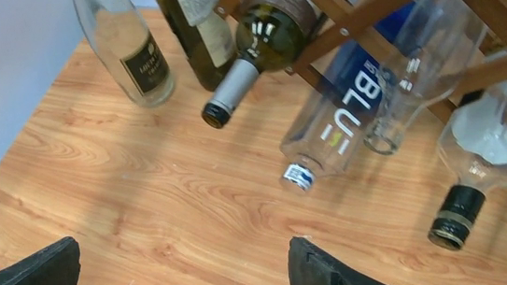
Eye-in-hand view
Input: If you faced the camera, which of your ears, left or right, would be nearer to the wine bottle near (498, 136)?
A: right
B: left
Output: B: left
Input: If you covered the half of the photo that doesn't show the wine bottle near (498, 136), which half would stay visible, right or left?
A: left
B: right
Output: B: right
